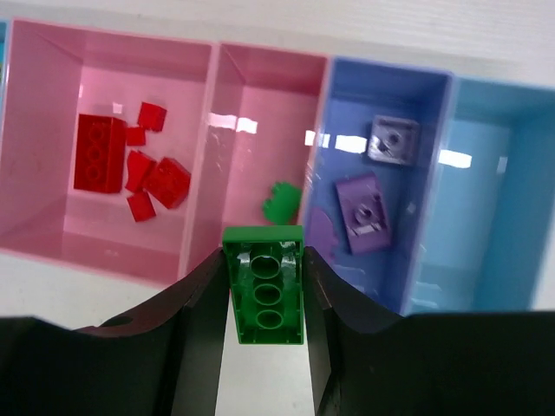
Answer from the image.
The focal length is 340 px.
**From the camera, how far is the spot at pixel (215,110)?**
I'd estimate 23.2 centimetres.

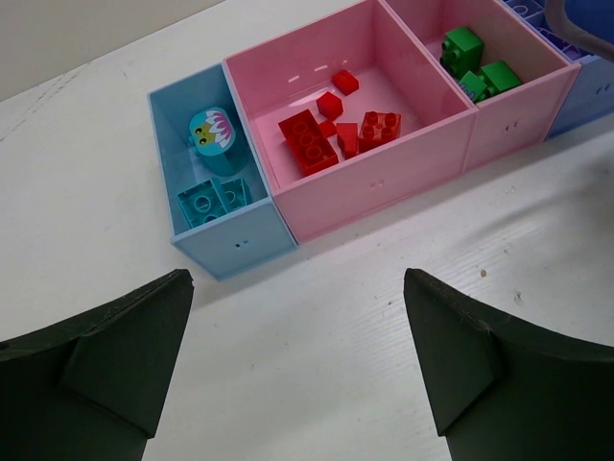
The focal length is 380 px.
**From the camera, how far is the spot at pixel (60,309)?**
I'd estimate 33.3 centimetres.

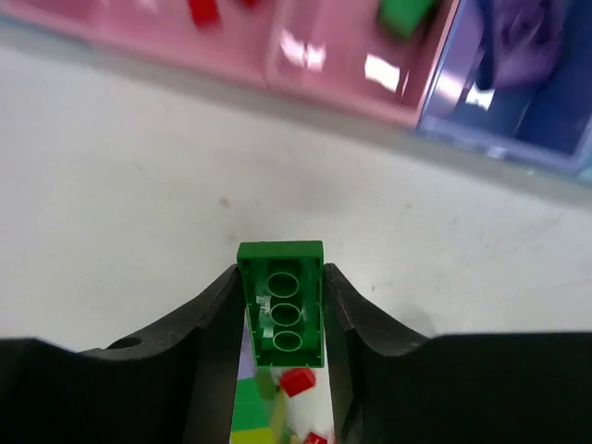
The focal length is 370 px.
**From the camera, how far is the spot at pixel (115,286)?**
I'd estimate 29.2 centimetres.

